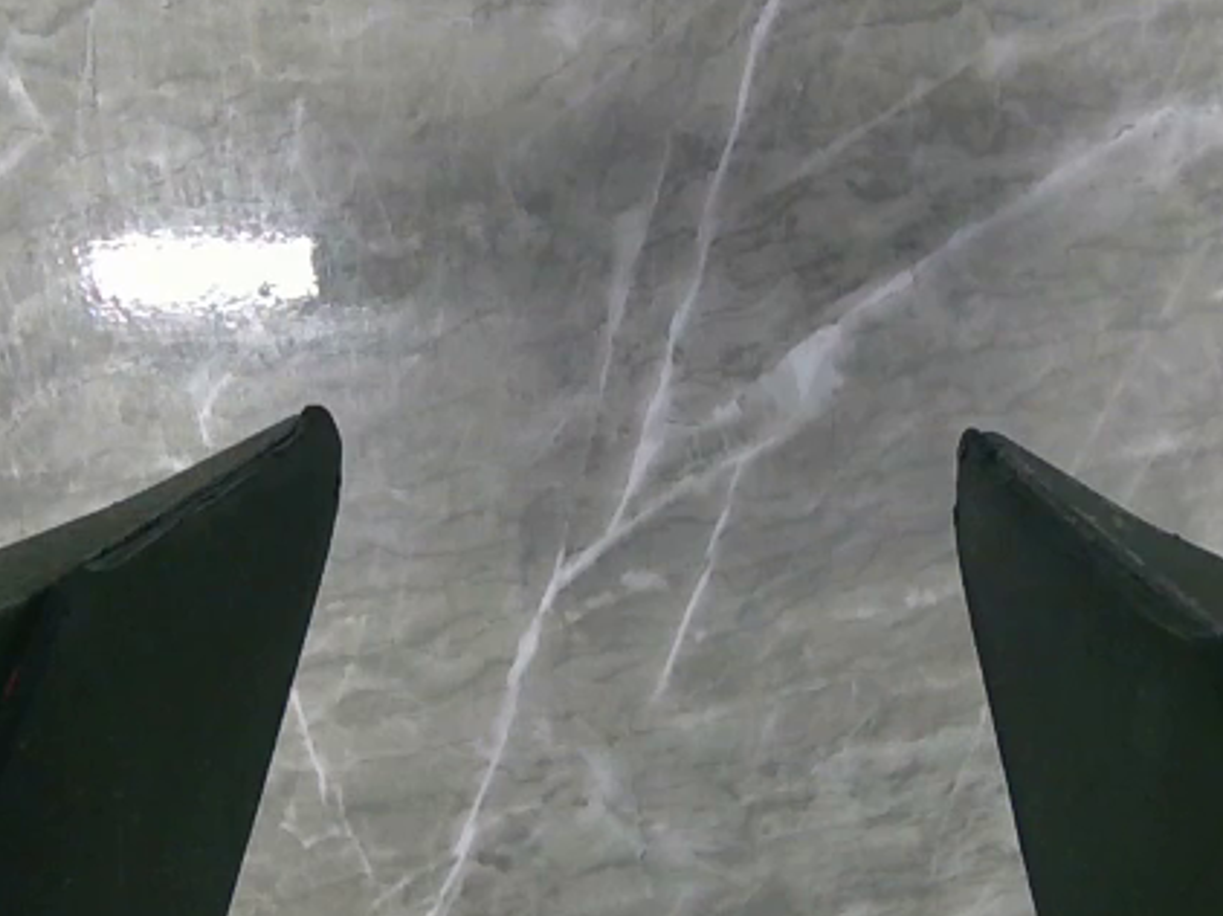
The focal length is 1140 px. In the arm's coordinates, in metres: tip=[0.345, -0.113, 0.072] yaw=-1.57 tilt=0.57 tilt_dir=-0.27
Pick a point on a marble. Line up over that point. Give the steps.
Marble: at (676, 62)
Going straight down, the gripper lands at: (603, 302)
Offset right in the picture: about 0.013 m
Offset up in the picture: about 0.044 m
Picture right, in the arm's axes = (cos(yaw), sin(yaw)) = (cos(-1.57), sin(-1.57)) = (0.001, -1.000)
Picture up, in the arm's axes = (-sin(yaw), cos(yaw)) = (1.000, 0.001)
Move = offset right * picture right + offset up * picture up = 0.013 * (0.001, -1.000) + 0.044 * (1.000, 0.001) = (0.044, -0.013) m
Target = tip + move = (0.345, -0.113) + (0.044, -0.013) = (0.389, -0.126) m
Distance to move = sqrt(0.044^2 + (-0.013)^2) = 0.046 m
Lined up before moving (within 0.02 m)? 0.046 >= 0.02, so no
